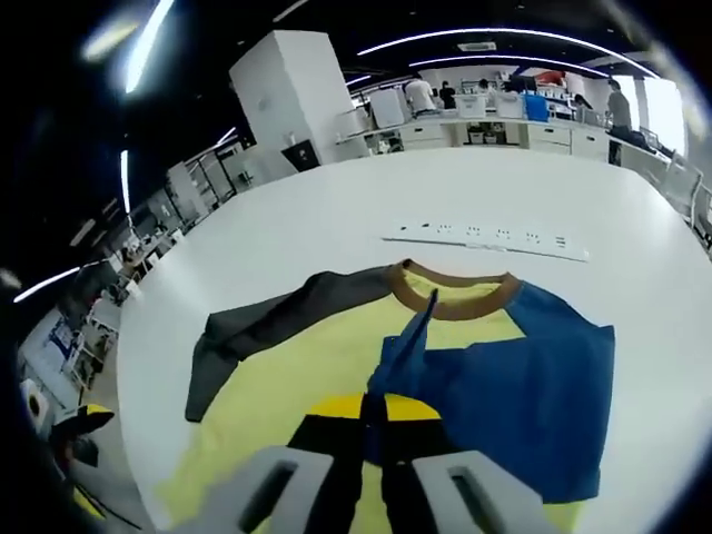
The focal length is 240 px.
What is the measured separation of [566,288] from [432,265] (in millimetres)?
164

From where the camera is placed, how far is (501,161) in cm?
49.9

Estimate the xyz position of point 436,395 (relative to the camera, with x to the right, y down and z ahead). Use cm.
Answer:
(5.0, 8.3, 15.6)

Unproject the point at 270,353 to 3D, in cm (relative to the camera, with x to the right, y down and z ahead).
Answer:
(-10.8, 7.5, 23.5)

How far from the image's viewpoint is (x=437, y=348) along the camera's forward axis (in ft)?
0.617

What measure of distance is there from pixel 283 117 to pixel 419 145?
5.379ft

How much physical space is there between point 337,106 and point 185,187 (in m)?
4.546

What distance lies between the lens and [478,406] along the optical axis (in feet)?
0.458

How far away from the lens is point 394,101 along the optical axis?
5.467ft

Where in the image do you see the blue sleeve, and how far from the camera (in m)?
(506,406), 0.131 m

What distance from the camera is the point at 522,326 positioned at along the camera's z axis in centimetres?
17.3

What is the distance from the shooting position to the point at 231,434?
0.557 ft

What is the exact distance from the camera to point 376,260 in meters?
0.314

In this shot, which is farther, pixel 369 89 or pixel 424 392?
pixel 369 89

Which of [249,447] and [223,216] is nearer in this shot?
[249,447]

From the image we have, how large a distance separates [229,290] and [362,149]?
2955 millimetres

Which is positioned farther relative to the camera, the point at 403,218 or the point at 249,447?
the point at 403,218

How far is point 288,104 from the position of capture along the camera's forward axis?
1.942 metres
